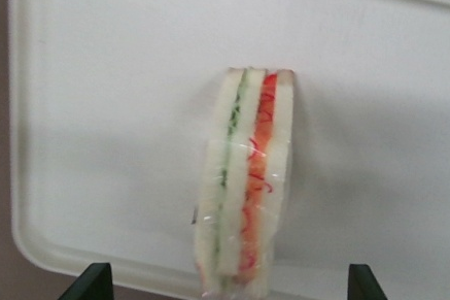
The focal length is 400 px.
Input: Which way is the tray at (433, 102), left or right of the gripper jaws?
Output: It's right for the tray at (433, 102).
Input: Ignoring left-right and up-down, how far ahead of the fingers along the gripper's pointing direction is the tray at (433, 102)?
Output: It's 4.9 in.
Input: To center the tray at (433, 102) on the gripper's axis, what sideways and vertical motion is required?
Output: It's 5.1 in to the right and 2.3 in up.
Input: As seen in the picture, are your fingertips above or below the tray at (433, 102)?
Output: In the picture, the fingertips are below the tray at (433, 102).
